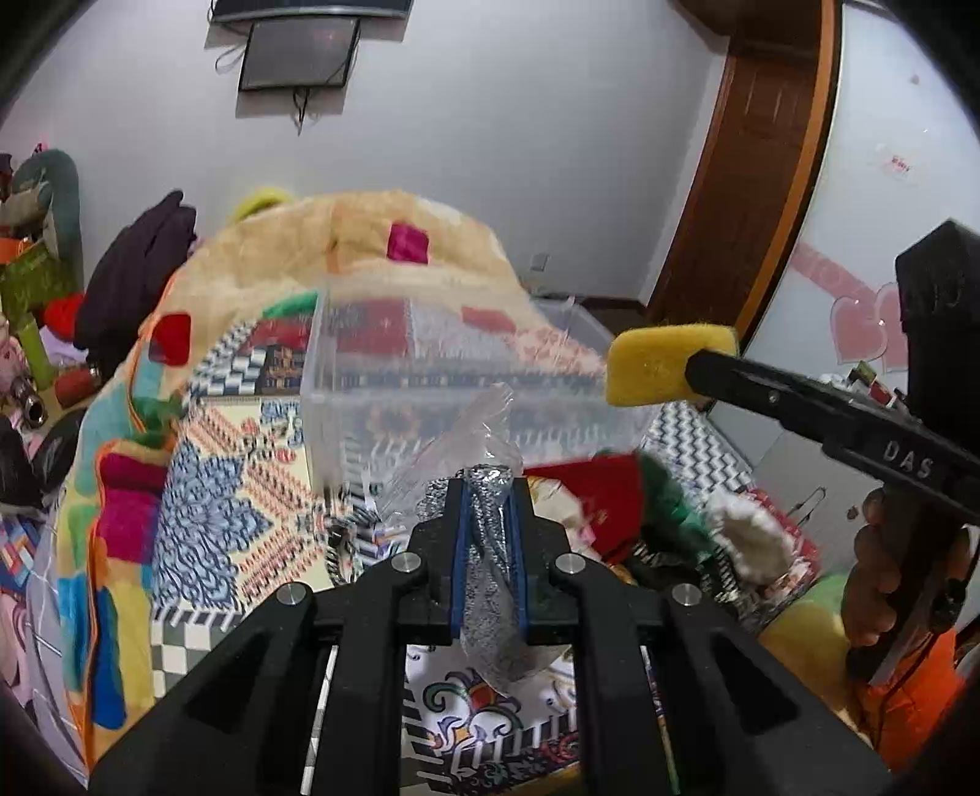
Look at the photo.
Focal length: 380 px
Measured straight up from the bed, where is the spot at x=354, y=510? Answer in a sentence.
The spot at x=354, y=510 is 0 mm above the bed.
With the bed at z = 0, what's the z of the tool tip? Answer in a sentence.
To bring its tips level with the bed, the hand must descend 90 mm.
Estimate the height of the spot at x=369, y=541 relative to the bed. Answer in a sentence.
Relative to the bed, the height of the spot at x=369, y=541 is 0 mm.
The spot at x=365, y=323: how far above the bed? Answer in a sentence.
Relative to the bed, the height of the spot at x=365, y=323 is 34 mm.
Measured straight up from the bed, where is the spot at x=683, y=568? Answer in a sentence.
The spot at x=683, y=568 is 41 mm above the bed.
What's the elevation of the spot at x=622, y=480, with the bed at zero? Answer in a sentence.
Relative to the bed, the height of the spot at x=622, y=480 is 75 mm.
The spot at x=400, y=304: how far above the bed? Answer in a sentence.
Relative to the bed, the height of the spot at x=400, y=304 is 54 mm.
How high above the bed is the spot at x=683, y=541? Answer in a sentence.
The spot at x=683, y=541 is 57 mm above the bed.
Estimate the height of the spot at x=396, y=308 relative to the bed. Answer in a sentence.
Relative to the bed, the height of the spot at x=396, y=308 is 50 mm.
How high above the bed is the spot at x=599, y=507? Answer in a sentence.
Measured up from the bed, the spot at x=599, y=507 is at 61 mm.
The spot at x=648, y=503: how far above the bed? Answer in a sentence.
The spot at x=648, y=503 is 66 mm above the bed.
